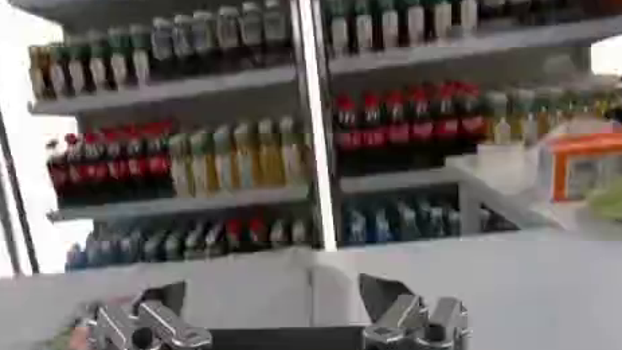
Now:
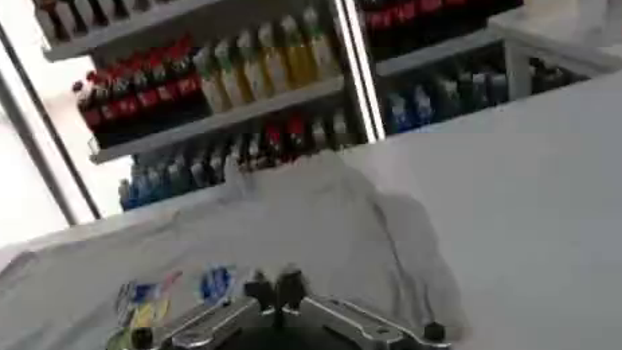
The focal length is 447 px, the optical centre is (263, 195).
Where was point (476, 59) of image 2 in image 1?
[434, 194]
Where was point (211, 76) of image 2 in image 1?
[183, 160]
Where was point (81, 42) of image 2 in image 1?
[66, 103]
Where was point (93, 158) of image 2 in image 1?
[50, 215]
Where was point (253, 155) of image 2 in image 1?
[208, 244]
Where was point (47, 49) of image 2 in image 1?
[32, 103]
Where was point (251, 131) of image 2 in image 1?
[212, 221]
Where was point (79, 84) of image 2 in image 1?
[55, 141]
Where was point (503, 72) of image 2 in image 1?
[457, 210]
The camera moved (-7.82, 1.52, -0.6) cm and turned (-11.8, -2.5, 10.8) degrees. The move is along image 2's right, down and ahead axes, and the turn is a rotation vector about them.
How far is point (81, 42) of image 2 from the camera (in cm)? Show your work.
Match in image 1: (66, 103)
Lens distortion: small
Without the rotation = (66, 103) rotated by (11.8, 2.5, -10.8) degrees = (55, 44)
Shift in x = 55 - 81 = -26 px
Pixels from centre = 55 - 263 = -208 px
Depth = (focal length * move right - pixels from centre * move ahead) / shift = (447 * (-7.82) - (-208) * (-0.6)) / (-26) = (-3495.54 - 124.8) / (-26) = -3620.34 / (-26) = 139.2 cm
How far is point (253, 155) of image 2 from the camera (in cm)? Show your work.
Match in image 1: (208, 244)
Lens distortion: small
Without the rotation = (208, 244) rotated by (11.8, 2.5, -10.8) degrees = (229, 160)
Shift in x = 229 - 253 = -24 px
Pixels from centre = 229 - 263 = -34 px
Depth = (focal length * move right - pixels from centre * move ahead) / shift = (447 * (-7.82) - (-34) * (-0.6)) / (-24) = (-3495.54 - 20.4) / (-24) = -3515.94 / (-24) = 146.5 cm
